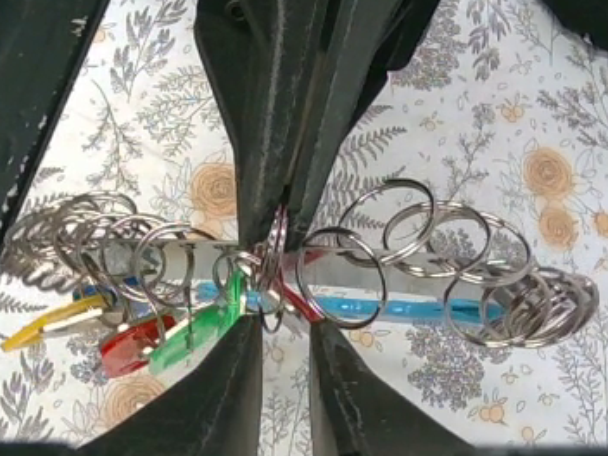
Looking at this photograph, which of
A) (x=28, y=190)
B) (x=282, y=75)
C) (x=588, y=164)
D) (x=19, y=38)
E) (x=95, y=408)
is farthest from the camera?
(x=588, y=164)

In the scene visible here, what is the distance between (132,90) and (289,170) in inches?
13.71

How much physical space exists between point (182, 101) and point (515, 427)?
1.005ft

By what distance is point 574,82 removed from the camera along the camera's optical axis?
0.53m

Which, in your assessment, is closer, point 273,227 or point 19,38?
point 273,227

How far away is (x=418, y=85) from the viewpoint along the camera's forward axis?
499 mm

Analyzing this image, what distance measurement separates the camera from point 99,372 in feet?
1.29

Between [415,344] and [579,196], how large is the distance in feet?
0.56

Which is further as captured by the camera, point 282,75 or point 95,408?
point 95,408

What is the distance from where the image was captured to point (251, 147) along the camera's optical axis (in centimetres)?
13.6

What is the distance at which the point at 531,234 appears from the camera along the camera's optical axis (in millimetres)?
477

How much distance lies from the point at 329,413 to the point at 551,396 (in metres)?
0.40

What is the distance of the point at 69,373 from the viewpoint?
39.0cm

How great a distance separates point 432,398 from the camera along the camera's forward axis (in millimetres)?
427

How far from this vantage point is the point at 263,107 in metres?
0.13

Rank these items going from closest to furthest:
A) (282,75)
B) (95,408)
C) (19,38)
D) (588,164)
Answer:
(282,75) → (95,408) → (19,38) → (588,164)

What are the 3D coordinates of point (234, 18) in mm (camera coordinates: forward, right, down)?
(175, -18, -54)

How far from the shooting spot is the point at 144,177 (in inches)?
17.19

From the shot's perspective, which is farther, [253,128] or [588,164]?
[588,164]

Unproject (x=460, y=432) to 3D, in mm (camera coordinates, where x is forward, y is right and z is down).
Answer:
(423, 98, 129)

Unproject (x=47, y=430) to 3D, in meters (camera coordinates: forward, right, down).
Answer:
(0.377, -0.146, 0.116)

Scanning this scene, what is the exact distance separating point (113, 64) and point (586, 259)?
35.5 cm

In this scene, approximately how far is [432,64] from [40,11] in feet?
0.92
